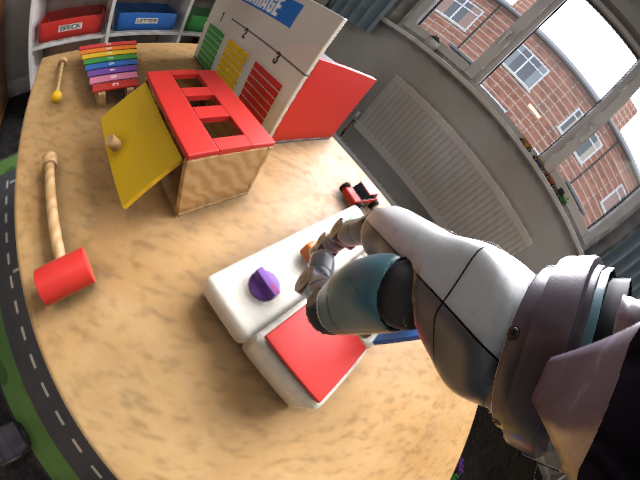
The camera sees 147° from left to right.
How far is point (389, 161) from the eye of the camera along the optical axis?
135.6 cm

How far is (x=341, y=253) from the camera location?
1.165 feet

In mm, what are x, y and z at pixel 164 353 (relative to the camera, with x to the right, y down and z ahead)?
(-159, 116, 201)

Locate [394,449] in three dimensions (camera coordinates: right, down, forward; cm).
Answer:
(11.0, 30.8, 26.3)

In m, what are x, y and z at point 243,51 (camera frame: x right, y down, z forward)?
(-0.157, -0.387, 0.393)

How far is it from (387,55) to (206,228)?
150.7 cm

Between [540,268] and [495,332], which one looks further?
[540,268]

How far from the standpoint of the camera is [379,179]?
5.073 feet

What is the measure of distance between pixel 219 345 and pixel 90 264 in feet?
0.58

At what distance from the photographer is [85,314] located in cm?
16.7

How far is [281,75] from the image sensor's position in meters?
0.37

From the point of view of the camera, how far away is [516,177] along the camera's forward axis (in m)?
1.01

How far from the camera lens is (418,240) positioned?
0.319 ft

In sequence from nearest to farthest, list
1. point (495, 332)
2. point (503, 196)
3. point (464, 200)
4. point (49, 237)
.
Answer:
point (495, 332), point (49, 237), point (503, 196), point (464, 200)

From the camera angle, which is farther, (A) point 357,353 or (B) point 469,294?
(A) point 357,353

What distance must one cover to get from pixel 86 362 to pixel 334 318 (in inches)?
9.89

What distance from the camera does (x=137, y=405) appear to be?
156mm

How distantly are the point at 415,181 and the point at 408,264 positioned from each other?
4.445 feet

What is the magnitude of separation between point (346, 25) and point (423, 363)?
1.85 metres

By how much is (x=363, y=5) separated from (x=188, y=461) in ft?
6.20

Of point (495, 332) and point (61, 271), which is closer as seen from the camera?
point (495, 332)

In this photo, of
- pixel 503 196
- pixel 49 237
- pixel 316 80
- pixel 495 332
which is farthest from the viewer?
pixel 503 196

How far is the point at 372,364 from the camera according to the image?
32.9 cm
